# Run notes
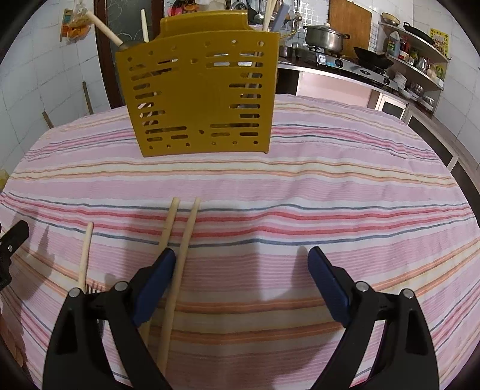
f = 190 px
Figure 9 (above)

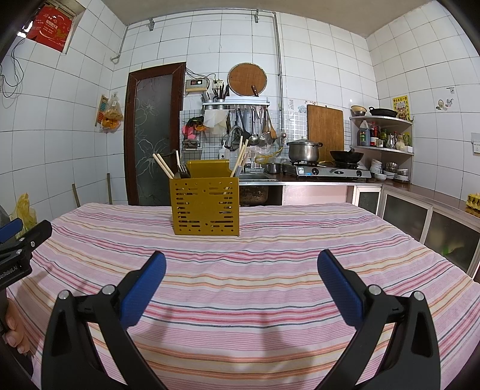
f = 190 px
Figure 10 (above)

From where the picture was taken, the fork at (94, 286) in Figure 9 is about 9.6 cm away.
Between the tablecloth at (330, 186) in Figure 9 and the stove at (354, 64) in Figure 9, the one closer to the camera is the tablecloth.
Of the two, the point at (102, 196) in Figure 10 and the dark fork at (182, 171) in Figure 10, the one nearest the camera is the dark fork at (182, 171) in Figure 10.
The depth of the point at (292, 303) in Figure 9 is 9.9 cm.
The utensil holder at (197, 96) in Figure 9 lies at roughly 15.2 cm from the camera.
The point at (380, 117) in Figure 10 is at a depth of 132.7 cm.
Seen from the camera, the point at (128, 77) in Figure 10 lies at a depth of 140.3 cm.
